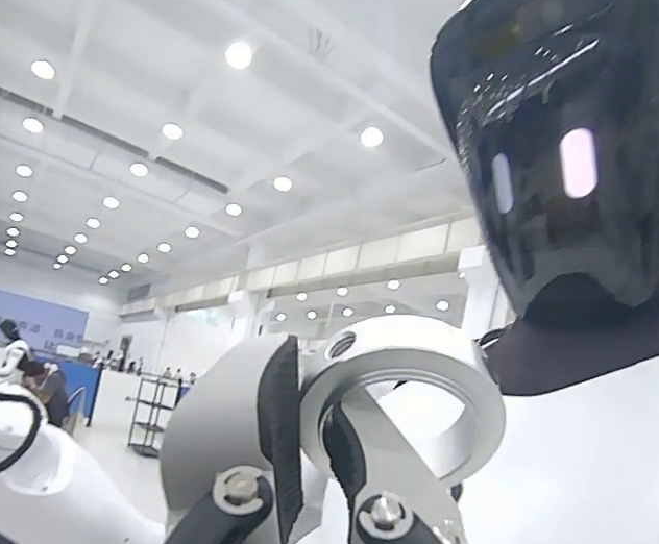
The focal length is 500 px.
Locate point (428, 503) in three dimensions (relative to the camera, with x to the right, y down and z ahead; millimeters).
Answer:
(19, 44, 90)

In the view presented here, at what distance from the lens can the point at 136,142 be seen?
7454mm

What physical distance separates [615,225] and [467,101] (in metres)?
0.125

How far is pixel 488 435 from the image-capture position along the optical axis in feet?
0.423

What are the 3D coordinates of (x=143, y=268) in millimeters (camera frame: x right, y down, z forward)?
(-3127, -71, 8484)

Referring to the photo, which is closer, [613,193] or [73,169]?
[613,193]

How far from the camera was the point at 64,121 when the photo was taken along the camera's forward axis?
7.449 m

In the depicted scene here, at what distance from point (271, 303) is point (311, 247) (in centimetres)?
114.6

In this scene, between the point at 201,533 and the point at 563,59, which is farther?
the point at 563,59

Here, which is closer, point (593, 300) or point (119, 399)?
point (593, 300)

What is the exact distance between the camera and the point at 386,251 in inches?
310.92

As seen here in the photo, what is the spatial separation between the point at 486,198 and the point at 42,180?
29.132 feet

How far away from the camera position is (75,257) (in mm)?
8024

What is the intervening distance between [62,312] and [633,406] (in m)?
8.174

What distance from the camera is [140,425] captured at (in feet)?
19.615

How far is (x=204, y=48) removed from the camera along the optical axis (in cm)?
599.5

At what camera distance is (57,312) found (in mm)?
7246
